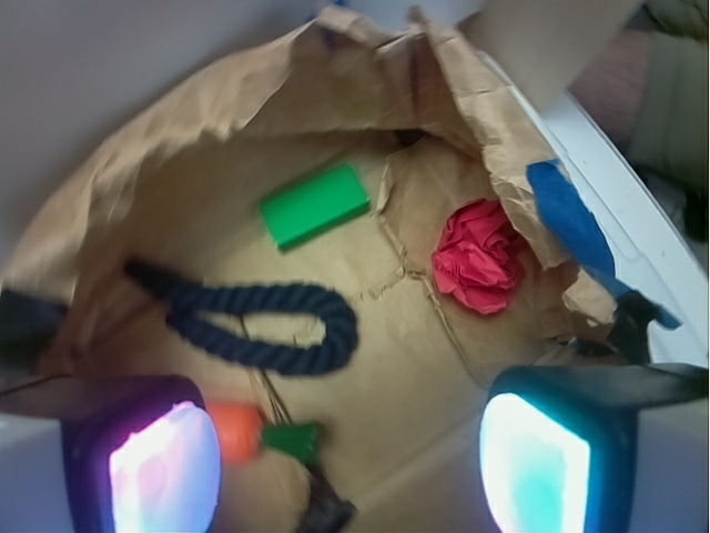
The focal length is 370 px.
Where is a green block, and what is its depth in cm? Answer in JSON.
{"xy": [328, 200], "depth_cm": 21.9}
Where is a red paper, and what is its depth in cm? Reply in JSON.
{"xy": [477, 265], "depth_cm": 18.7}
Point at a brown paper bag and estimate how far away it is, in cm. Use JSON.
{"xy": [331, 97], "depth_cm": 17.3}
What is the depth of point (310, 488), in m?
0.199
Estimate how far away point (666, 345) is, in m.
0.213
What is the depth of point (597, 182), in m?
0.233
